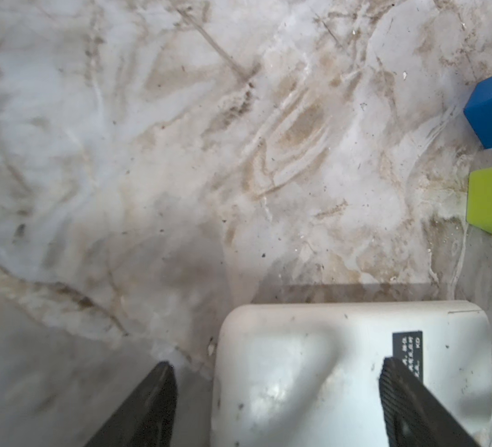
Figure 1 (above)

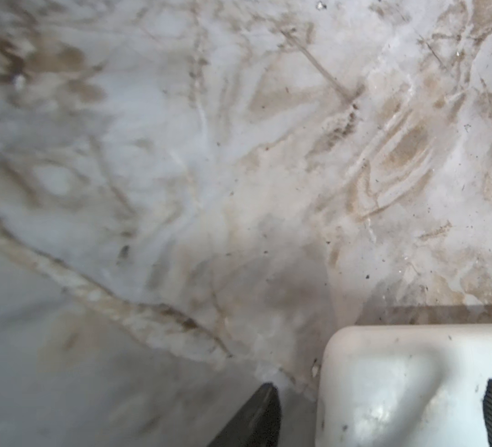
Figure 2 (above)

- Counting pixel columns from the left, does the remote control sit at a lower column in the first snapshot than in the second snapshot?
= yes
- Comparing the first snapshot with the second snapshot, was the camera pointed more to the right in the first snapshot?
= yes
